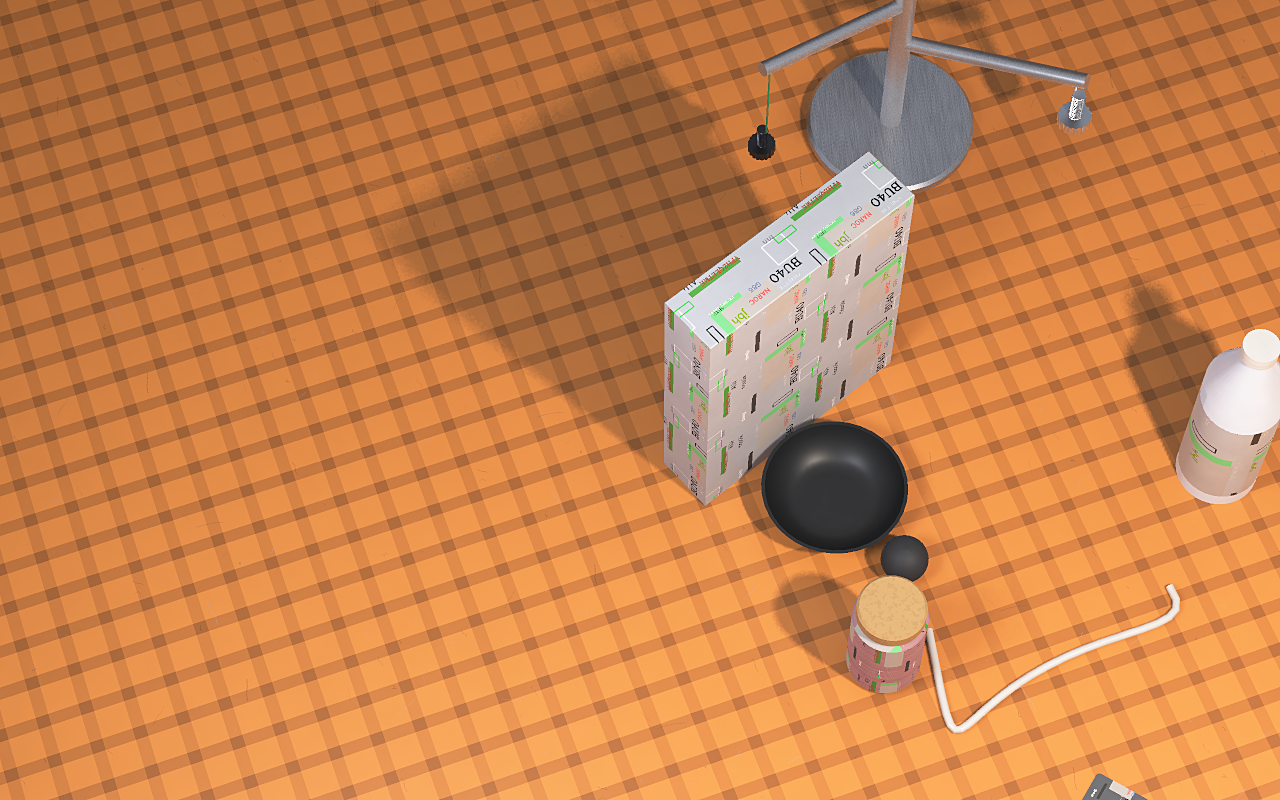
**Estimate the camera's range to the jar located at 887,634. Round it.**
Approximately 8 feet

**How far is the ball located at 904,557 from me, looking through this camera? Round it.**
Approximately 8 feet

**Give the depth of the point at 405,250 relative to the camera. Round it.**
Approximately 9 feet

